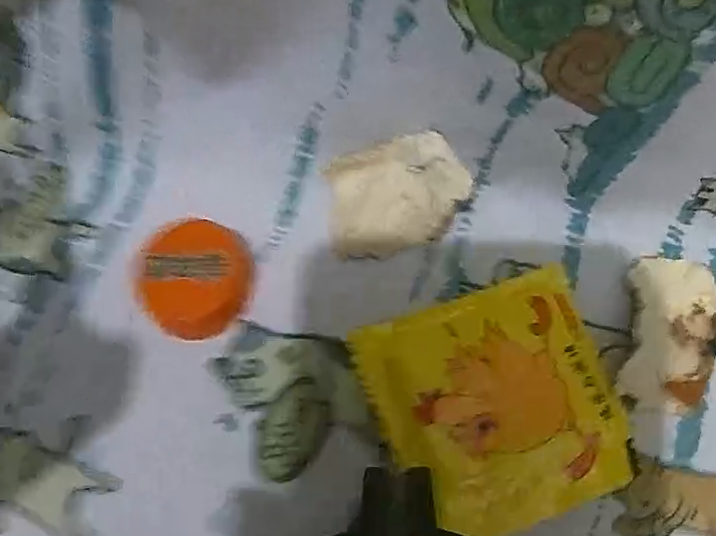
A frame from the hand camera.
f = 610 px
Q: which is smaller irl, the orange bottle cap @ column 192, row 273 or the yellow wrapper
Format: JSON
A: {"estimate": "orange bottle cap"}
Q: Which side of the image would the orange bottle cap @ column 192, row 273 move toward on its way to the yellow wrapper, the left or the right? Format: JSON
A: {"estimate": "right"}
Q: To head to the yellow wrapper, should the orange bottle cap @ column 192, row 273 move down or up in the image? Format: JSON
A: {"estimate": "down"}
